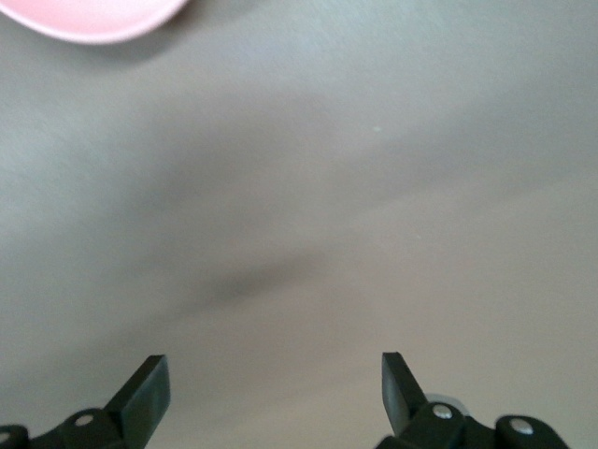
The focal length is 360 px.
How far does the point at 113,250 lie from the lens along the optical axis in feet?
0.903

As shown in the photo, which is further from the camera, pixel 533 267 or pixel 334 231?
pixel 533 267

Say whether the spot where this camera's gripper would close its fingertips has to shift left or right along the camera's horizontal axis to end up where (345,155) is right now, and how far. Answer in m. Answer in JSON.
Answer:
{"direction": "right", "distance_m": 0.042}

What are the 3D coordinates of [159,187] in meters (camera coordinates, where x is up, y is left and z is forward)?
(0.028, 0.102, 0.259)

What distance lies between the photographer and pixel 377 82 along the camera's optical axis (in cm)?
24.1

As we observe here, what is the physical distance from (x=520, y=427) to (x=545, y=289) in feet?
0.894

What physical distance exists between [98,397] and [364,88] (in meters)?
0.350

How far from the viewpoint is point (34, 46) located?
8.66 inches

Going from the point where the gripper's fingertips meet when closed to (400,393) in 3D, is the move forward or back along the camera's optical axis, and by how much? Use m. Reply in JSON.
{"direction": "back", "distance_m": 0.043}

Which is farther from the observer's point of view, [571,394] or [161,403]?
[571,394]

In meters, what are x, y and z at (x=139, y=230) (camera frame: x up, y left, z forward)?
(-0.003, 0.121, 0.271)

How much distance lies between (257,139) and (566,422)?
43.8cm

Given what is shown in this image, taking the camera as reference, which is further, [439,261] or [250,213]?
[439,261]

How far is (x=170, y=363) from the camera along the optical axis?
1.049 feet

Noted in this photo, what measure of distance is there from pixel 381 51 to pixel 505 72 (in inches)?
3.47

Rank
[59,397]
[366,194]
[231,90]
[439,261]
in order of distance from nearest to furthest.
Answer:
[231,90]
[366,194]
[439,261]
[59,397]

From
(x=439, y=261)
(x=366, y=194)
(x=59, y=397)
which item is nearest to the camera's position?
(x=366, y=194)

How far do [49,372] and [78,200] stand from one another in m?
0.170

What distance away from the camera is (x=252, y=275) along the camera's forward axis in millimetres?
291

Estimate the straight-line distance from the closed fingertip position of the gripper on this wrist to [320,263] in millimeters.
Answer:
133

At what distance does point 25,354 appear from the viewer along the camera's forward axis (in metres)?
0.306

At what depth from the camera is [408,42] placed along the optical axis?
0.233m

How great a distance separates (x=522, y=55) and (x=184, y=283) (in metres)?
0.296

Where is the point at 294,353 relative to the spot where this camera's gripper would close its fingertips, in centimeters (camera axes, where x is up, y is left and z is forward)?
(-5.4, -0.5, 16.1)

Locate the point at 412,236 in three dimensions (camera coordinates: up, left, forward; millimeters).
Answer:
(-8, -88, 287)

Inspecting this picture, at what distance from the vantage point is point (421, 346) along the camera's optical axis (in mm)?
331

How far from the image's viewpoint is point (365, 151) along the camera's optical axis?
258 millimetres
